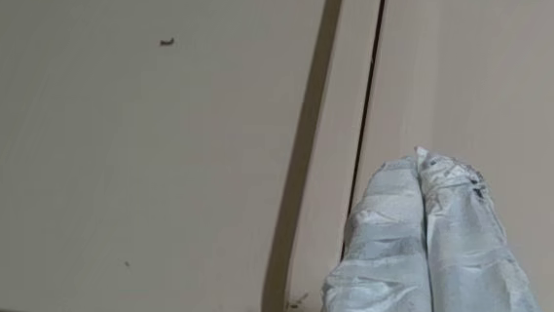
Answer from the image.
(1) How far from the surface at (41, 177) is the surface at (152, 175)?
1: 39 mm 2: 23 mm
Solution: 1
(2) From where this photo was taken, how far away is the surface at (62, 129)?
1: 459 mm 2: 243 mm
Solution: 2
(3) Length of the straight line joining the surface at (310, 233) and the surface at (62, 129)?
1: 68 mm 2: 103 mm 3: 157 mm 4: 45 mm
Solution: 2
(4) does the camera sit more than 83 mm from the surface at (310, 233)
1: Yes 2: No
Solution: 1
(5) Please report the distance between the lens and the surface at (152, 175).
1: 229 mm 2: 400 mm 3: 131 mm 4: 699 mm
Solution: 1
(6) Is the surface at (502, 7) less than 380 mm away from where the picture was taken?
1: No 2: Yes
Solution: 2
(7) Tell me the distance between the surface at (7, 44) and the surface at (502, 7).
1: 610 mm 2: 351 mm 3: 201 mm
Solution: 3
